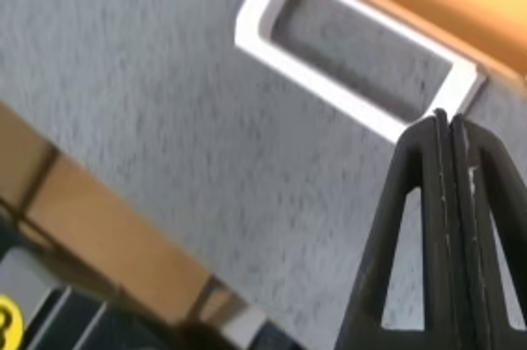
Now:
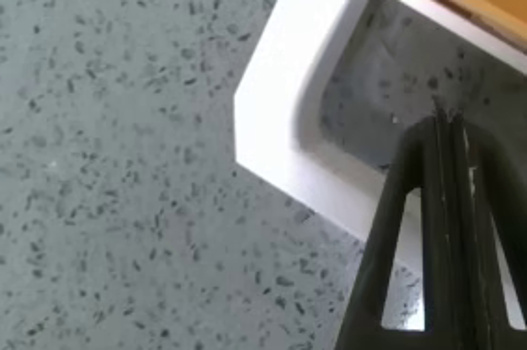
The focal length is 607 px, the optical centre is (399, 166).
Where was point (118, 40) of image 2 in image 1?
[194, 18]
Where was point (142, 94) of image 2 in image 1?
[201, 40]
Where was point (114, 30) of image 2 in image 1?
[193, 14]
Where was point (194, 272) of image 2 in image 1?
[212, 122]
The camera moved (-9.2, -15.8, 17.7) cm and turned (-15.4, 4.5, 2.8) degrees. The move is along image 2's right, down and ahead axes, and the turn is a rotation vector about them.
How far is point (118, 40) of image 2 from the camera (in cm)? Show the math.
Same point in image 1: (194, 18)
Lens distortion: small
Corrected for the turn = (194, 18) rotated by (15.4, -4.5, -2.8) degrees = (100, -167)
Shift in y = -167 - 40 = -207 px
Pixels from centre = -167 - 166 = -333 px
Depth = (focal length * move down - pixels from centre * move ahead) / shift = (607 * (-15.8) - (-333) * 17.7) / (-207) = (-9590.6 - (-5894.1)) / (-207) = -3696.5 / (-207) = 17.9 cm
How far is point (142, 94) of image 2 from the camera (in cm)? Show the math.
Same point in image 1: (201, 40)
Lens distortion: small
Corrected for the turn = (201, 40) rotated by (15.4, -4.5, -2.8) degrees = (112, -139)
Shift in y = -139 - 94 = -233 px
Pixels from centre = -139 - 166 = -305 px
Depth = (focal length * move down - pixels from centre * move ahead) / shift = (607 * (-15.8) - (-305) * 17.7) / (-233) = (-9590.6 - (-5398.5)) / (-233) = -4192.1 / (-233) = 18.0 cm
